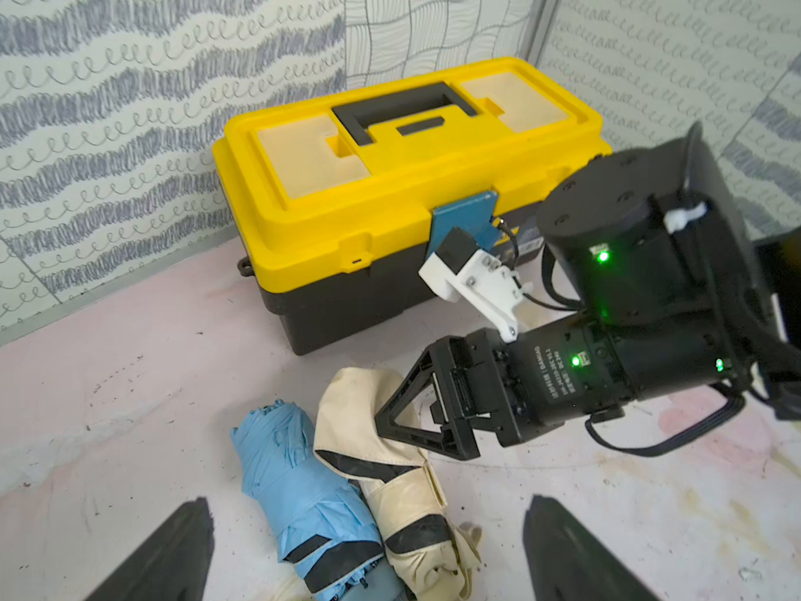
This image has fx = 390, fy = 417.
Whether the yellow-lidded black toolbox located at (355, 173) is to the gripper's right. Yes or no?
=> no
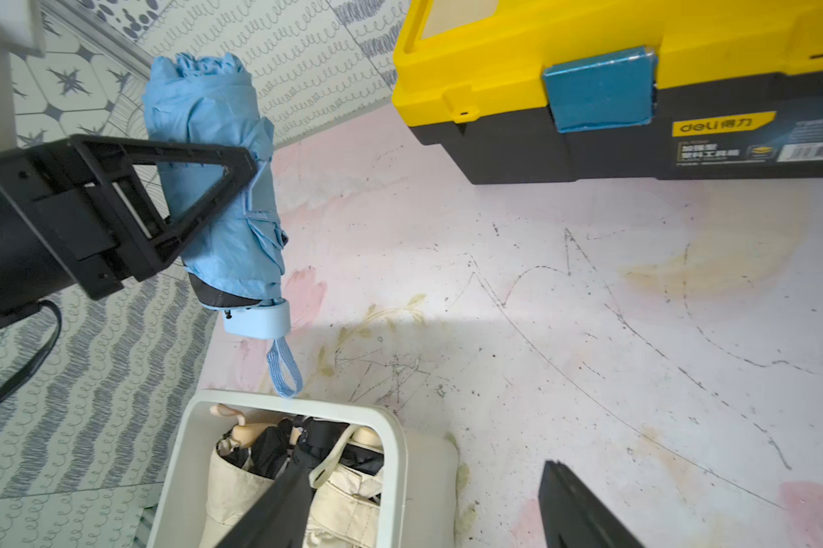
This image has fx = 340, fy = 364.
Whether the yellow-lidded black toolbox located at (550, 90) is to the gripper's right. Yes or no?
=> yes
